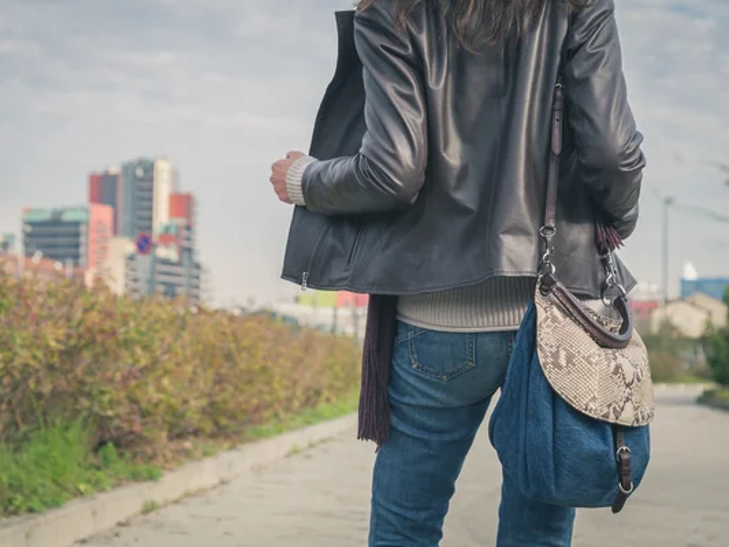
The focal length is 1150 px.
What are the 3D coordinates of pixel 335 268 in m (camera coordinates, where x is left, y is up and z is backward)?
(0.06, 0.01, -2.42)

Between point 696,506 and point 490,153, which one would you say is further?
point 696,506

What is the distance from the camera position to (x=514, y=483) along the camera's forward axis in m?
2.33

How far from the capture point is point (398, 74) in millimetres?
2300

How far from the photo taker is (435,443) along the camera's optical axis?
2.38m

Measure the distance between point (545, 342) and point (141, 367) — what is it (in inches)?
195

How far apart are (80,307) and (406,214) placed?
15.3 feet

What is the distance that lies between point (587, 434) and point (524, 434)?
0.39 ft

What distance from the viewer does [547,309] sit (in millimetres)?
2254

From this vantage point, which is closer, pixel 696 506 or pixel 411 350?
pixel 411 350

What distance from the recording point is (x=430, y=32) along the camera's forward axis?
2.32m

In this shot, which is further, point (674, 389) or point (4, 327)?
point (674, 389)

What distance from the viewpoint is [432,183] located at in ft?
7.65

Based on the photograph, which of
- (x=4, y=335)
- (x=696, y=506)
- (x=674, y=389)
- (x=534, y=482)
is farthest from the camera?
(x=674, y=389)

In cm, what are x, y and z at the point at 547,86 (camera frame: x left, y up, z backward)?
(-37, 37, -230)

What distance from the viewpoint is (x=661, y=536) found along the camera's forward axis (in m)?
5.79

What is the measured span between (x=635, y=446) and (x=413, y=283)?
540mm

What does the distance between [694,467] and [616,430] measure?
7.46 m

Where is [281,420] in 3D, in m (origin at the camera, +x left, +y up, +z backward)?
(0.84, -1.47, -11.49)

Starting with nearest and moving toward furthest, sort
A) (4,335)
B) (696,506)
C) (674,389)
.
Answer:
(4,335) → (696,506) → (674,389)

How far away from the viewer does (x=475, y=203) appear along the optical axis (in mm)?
2306

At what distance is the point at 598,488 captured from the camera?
7.26 ft

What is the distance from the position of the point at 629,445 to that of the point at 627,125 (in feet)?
2.08
